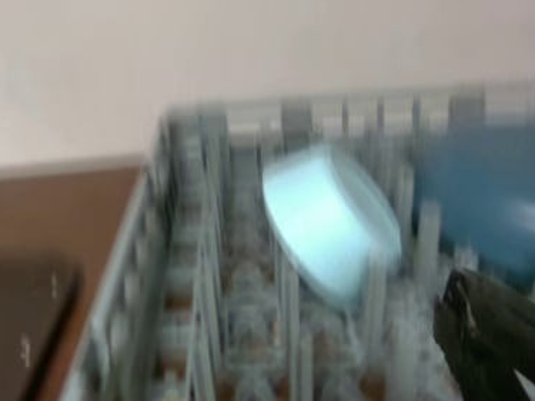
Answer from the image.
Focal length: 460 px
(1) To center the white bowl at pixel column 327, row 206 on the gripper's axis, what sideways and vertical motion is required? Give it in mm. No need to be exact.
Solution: 80 right / 95 down
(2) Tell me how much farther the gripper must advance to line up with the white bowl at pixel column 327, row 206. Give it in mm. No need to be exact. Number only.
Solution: 190
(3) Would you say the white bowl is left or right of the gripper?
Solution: right
